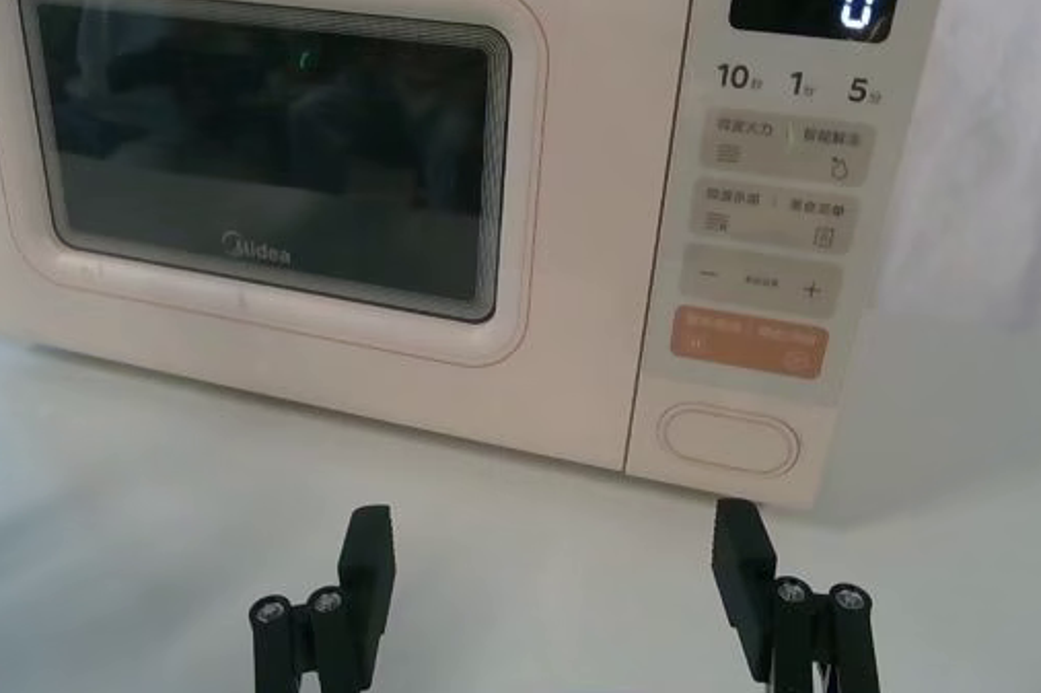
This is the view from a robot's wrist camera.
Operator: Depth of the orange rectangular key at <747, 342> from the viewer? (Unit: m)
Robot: 0.322m or so.
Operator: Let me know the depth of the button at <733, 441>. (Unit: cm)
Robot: Depth: 34.0cm.
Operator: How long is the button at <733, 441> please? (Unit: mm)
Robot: It's 59mm long.
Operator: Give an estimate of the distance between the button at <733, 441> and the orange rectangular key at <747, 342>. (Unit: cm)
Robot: About 4.7cm, straight-line.
